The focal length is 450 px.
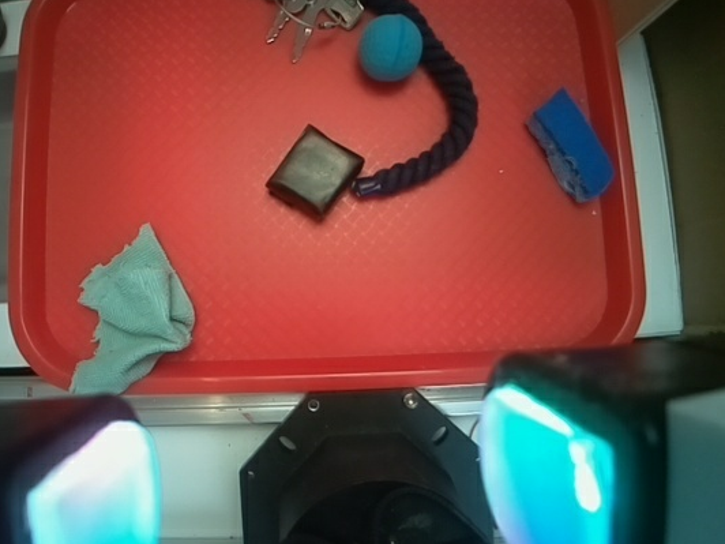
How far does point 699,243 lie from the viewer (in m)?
0.313

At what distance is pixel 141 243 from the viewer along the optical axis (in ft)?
0.908

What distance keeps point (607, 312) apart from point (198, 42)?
0.337 metres

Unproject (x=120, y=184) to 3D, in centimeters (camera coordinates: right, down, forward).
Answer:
(-16.4, -5.9, 28.9)

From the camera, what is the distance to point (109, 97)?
0.958 ft

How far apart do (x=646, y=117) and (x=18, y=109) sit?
1.466 feet

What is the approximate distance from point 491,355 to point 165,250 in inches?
8.86

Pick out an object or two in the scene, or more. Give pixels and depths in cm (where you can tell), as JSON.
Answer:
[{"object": "dark blue rope", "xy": [457, 113]}, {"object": "red tray", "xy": [318, 374], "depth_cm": 27.8}]

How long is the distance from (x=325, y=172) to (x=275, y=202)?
0.042 m

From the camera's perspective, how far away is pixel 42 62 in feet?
0.926

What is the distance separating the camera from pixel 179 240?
290mm

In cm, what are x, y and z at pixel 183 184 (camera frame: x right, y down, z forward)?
(-12.0, -5.9, 29.2)

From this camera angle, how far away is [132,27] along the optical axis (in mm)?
296

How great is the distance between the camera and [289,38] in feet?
0.997

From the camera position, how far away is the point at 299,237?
0.297 meters
